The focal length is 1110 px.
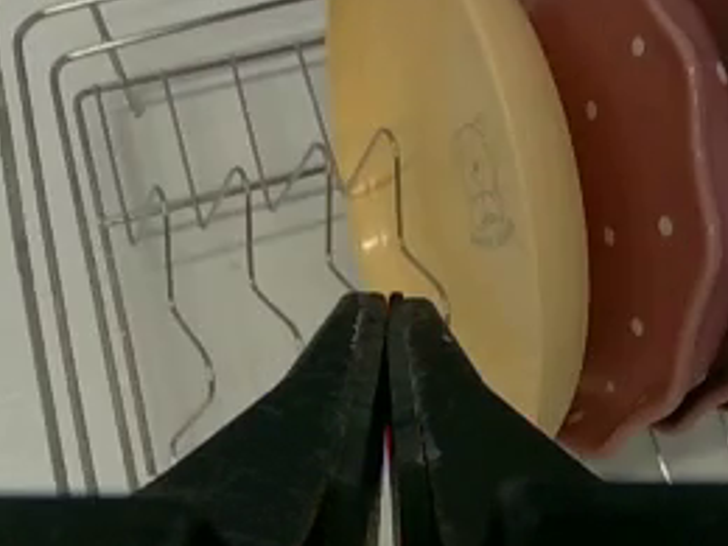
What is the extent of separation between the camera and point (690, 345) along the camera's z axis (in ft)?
1.019

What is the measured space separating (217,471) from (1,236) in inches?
16.56

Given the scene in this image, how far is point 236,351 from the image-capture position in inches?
18.35

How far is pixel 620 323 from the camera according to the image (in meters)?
0.325

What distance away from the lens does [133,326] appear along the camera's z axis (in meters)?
0.470

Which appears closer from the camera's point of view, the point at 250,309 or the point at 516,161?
the point at 516,161

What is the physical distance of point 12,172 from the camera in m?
0.476

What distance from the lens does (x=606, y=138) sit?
321 millimetres

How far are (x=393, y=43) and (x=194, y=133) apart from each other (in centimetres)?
14.3

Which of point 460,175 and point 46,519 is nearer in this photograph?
point 46,519

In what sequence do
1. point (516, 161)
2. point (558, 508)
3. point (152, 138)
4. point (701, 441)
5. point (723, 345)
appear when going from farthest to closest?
point (152, 138)
point (701, 441)
point (723, 345)
point (516, 161)
point (558, 508)

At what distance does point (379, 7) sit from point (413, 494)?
0.314 m

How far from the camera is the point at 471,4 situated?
28.9 cm

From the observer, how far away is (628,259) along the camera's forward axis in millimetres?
318

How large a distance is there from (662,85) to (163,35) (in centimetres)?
27.8

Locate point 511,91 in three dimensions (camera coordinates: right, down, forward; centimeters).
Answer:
(3.8, -4.7, 28.1)

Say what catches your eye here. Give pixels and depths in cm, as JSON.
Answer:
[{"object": "yellow plate", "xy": [463, 155], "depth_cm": 36.6}, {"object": "dish rack", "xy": [127, 183], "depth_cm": 48.8}]

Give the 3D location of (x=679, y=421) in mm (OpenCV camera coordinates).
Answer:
(100, 46, 353)
